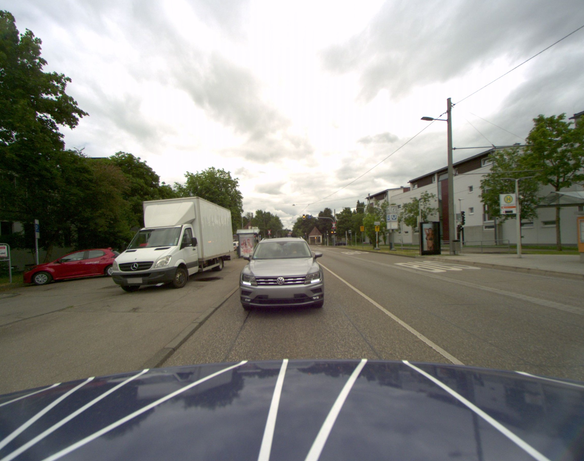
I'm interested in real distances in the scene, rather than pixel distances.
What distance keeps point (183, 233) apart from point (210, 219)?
89.2 inches

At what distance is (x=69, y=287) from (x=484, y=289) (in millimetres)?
15701

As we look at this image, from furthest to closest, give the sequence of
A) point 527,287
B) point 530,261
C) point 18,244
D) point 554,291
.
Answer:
point 18,244 → point 530,261 → point 527,287 → point 554,291

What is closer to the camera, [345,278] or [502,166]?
[345,278]

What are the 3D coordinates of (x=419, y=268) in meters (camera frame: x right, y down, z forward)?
(6.53, 1.99, 12.02)

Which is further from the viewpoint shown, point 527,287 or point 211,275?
point 211,275

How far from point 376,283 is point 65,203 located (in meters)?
16.9

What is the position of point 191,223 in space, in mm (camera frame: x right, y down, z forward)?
(-3998, -259, 9167)

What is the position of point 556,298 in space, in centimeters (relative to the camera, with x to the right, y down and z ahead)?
(672, 174, 603)

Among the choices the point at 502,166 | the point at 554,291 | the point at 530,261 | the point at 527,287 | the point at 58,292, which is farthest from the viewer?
the point at 502,166

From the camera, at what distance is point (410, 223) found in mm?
35354

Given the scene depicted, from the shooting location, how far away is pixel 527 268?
9380 mm

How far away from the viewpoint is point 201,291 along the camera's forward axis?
7.79m

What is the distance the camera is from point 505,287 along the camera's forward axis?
7.31 m

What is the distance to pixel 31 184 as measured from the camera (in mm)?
13159

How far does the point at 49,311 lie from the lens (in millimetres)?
5868

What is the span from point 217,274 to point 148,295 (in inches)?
174

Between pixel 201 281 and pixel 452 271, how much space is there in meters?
11.2

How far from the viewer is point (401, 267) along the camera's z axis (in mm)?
13022

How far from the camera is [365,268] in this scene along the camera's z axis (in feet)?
42.0

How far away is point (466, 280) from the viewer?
8.64 meters

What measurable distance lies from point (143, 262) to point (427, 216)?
36.6 meters

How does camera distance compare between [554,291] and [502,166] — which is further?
[502,166]
